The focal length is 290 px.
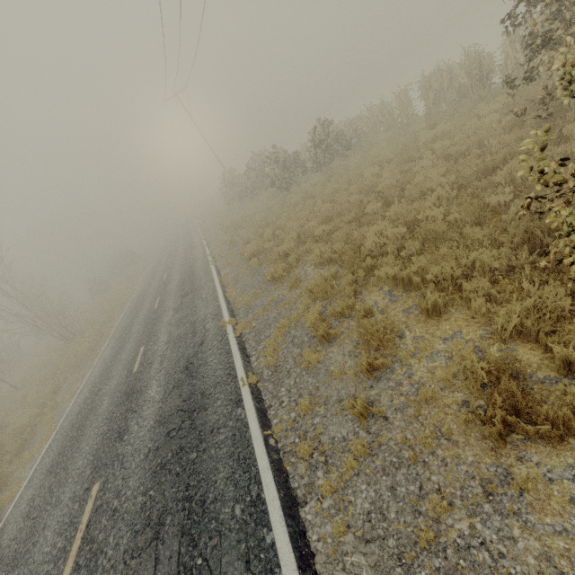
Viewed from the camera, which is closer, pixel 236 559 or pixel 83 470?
pixel 236 559

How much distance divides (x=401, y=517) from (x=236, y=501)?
216 cm

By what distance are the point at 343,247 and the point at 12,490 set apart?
38.9 feet

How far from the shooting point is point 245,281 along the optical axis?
11086 mm

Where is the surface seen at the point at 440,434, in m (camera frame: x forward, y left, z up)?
(3.31, -1.76, -1.69)

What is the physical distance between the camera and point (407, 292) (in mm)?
5559

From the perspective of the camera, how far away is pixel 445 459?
122 inches

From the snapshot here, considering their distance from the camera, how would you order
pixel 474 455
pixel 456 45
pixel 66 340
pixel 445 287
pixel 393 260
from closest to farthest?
pixel 474 455, pixel 445 287, pixel 393 260, pixel 66 340, pixel 456 45

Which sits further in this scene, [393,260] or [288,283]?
[288,283]

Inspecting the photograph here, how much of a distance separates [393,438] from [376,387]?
794 millimetres

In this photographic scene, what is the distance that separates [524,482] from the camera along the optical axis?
8.40ft

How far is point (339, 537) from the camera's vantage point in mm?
3084

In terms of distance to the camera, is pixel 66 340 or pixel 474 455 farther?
pixel 66 340

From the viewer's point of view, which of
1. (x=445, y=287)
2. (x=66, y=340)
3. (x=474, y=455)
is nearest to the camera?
(x=474, y=455)

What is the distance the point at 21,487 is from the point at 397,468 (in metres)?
10.9

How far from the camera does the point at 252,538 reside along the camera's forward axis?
342 centimetres

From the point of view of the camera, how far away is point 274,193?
2117cm

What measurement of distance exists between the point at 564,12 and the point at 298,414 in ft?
27.8

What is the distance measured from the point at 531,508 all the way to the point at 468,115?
1191 cm

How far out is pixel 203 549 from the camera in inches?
143
